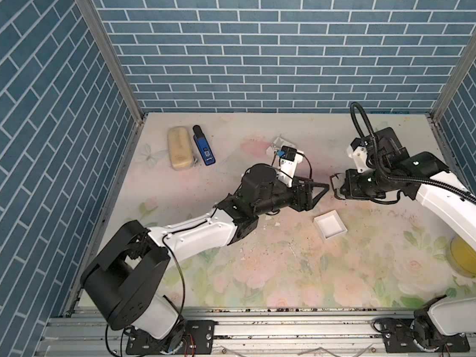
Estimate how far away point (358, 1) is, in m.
0.923
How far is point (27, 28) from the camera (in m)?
0.714
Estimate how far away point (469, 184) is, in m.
1.090
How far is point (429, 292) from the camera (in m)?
0.835
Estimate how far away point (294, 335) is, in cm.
76.7
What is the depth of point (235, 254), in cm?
88.9
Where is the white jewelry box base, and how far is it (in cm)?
(330, 224), 94.6 cm
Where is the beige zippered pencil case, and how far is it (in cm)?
(181, 157), 105.1 cm
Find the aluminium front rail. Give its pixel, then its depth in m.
(280, 347), 0.744 m
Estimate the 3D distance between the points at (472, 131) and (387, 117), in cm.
30.4
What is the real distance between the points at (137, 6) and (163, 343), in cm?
88.7
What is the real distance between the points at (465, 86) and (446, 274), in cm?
64.6
